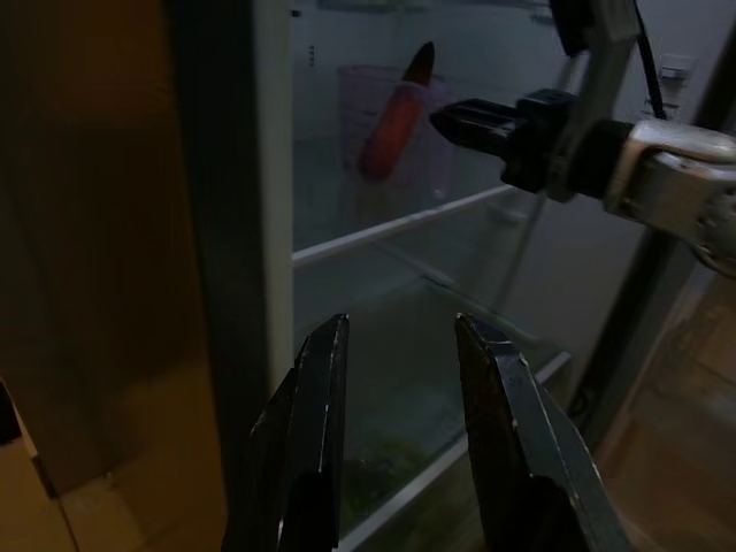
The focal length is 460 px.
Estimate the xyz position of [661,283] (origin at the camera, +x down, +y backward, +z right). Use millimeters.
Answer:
(8, -503, 317)

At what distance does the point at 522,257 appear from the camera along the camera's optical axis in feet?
1.987

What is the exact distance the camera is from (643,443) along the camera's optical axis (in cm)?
56.3

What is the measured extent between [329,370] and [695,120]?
50.7 centimetres

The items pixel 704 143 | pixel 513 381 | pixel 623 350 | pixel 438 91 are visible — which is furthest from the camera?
pixel 623 350

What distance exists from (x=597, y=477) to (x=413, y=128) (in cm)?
38.1

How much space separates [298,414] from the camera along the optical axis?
73 mm

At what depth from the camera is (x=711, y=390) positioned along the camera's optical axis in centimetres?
49.7

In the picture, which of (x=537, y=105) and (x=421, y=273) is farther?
(x=421, y=273)

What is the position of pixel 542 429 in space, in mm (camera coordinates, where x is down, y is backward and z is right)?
(24, -71, 26)

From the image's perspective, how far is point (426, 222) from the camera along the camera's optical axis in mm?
411

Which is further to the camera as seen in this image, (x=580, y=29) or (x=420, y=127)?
(x=420, y=127)

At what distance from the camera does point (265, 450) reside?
0.228 ft

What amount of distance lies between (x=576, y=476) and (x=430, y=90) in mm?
384

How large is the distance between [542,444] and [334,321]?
1.90 inches

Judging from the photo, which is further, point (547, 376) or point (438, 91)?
point (547, 376)

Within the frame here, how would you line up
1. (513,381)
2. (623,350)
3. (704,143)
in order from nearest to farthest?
1. (513,381)
2. (704,143)
3. (623,350)

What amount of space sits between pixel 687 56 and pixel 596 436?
452 mm

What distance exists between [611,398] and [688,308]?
15.6 cm

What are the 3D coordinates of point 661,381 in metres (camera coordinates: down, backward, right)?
(0.121, -0.527, 0.332)

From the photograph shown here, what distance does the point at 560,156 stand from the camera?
0.316 m

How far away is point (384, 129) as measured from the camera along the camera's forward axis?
42.4cm

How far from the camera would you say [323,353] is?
8.6cm
